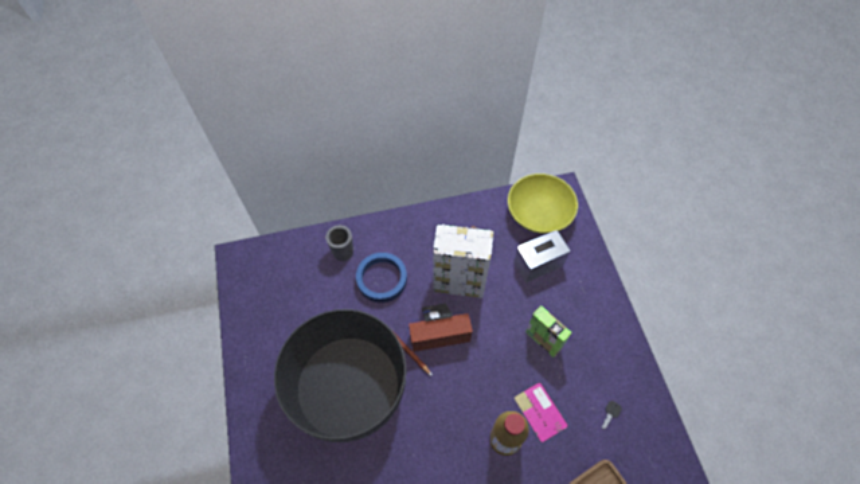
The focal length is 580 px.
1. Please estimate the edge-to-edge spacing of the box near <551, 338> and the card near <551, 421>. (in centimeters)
6 cm
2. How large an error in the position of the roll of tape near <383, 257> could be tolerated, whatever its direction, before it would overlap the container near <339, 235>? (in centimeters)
3 cm
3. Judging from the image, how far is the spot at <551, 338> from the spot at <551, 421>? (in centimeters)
14 cm
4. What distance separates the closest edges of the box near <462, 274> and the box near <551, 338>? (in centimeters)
10 cm
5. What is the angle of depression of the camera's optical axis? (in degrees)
62 deg
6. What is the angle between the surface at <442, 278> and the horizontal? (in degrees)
90 deg
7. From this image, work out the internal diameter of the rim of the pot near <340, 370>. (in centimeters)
21 cm
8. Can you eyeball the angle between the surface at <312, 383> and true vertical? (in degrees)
90 deg
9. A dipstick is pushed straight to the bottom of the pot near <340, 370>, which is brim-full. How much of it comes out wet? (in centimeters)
10 cm
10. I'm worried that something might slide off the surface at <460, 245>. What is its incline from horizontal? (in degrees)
0 deg
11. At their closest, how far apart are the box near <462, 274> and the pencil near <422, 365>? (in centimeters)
11 cm
